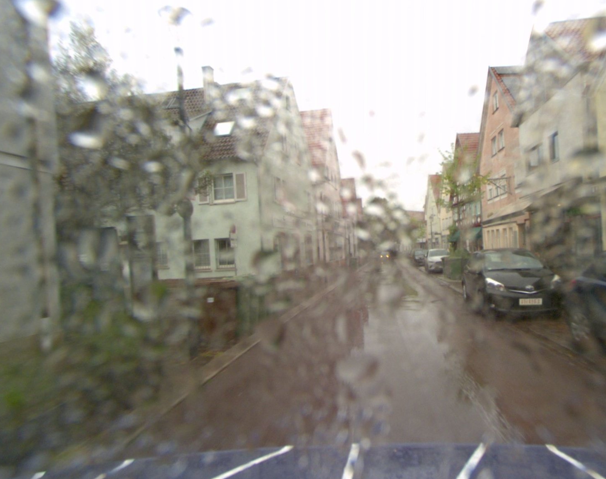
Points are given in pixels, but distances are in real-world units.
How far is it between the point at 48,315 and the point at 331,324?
5.21 meters

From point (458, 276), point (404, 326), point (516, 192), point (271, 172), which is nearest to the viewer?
point (404, 326)

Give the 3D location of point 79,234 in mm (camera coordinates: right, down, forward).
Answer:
(-5597, -92, 10739)

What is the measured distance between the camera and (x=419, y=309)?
10.0 m

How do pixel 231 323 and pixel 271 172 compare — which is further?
pixel 271 172

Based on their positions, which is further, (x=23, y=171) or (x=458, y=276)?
(x=458, y=276)

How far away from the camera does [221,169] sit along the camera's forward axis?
1883 centimetres

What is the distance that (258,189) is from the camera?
18.2 metres

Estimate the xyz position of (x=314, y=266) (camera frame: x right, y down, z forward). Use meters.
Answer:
(1.02, 1.87, 25.53)

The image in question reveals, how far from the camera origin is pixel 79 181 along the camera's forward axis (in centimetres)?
937

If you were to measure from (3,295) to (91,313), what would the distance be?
465 centimetres

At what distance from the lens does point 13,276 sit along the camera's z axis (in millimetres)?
6262

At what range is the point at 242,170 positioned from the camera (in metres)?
18.5

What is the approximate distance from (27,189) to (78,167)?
335cm

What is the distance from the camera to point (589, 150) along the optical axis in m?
12.2

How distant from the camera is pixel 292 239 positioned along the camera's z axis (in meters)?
21.4

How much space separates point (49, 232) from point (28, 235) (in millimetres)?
441

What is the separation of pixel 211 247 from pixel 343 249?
21.1 metres

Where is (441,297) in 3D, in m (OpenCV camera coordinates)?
(4.81, 1.99, 12.31)

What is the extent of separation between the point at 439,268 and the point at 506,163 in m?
7.93

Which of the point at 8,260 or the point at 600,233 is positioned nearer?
the point at 8,260

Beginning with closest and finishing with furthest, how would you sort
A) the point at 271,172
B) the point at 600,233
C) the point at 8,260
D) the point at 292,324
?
the point at 8,260
the point at 292,324
the point at 600,233
the point at 271,172

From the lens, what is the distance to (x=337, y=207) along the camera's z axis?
118ft
